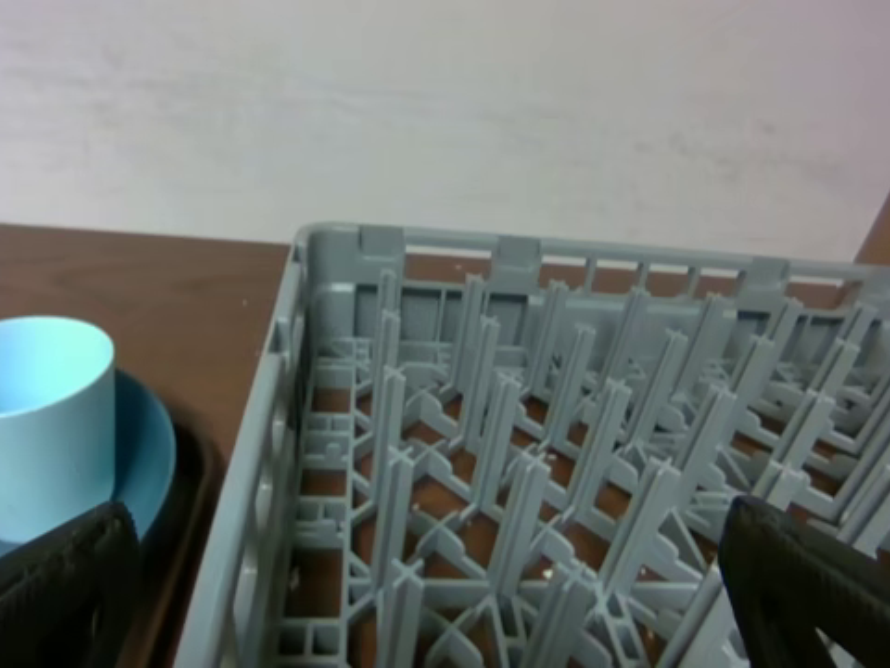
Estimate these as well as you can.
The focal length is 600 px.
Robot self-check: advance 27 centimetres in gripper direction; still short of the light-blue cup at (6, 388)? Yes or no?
No.
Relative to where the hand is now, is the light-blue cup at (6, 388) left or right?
left
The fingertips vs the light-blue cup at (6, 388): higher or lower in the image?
Lower.
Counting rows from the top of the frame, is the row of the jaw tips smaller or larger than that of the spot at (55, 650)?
Smaller.
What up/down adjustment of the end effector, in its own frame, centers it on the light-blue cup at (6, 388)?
Down 6.8 centimetres.
